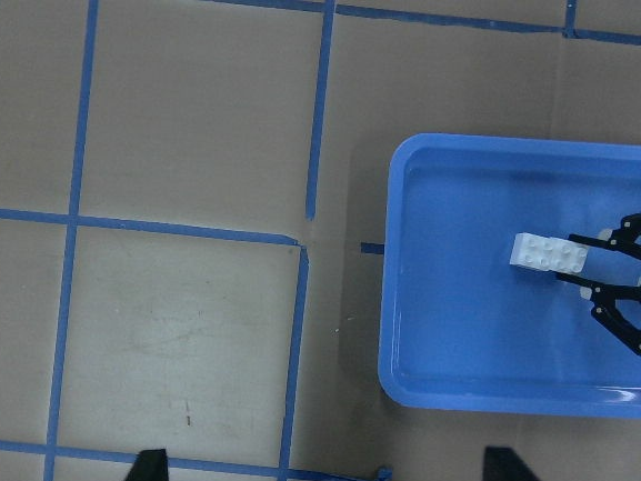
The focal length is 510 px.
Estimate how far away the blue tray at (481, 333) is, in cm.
48.9
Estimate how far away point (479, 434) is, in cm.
52.6
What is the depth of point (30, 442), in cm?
52.7
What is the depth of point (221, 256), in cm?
52.5
